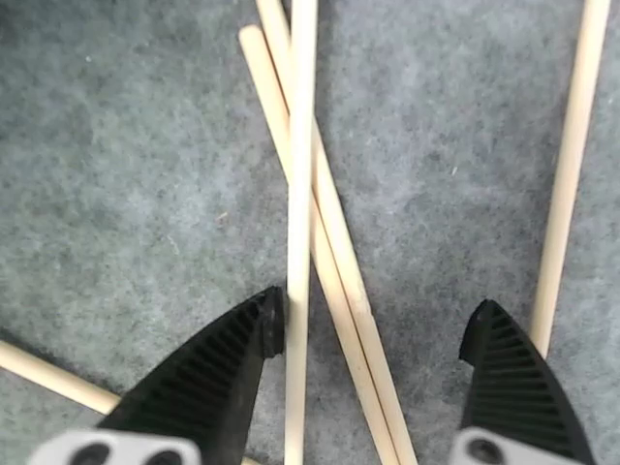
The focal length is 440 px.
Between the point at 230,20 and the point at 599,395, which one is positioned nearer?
the point at 230,20

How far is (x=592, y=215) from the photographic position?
0.439 ft

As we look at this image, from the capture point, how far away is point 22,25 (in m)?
0.102

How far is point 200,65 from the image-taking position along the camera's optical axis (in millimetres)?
110

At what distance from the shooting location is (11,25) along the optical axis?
0.102m

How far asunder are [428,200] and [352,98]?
36mm

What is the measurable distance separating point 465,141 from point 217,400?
92 mm

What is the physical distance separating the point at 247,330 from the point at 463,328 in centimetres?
7.1

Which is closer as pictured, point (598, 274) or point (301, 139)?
point (301, 139)

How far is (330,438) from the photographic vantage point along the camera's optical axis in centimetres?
14.3

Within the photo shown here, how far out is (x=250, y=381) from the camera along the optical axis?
102mm

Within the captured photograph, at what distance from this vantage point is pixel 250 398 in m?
0.103

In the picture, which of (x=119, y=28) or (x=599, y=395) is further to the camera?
(x=599, y=395)

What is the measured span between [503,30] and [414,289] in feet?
0.248

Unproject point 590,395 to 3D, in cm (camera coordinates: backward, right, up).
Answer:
(-15.2, 9.4, -5.7)

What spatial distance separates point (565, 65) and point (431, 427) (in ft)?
0.389

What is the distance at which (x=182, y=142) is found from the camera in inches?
4.48

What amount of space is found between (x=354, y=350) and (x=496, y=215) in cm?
5.9

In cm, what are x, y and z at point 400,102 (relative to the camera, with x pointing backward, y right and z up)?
(-11.8, 2.2, 3.5)

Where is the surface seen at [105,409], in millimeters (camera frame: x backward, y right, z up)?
(-128, -62, -51)

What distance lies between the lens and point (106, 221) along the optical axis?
0.117 meters
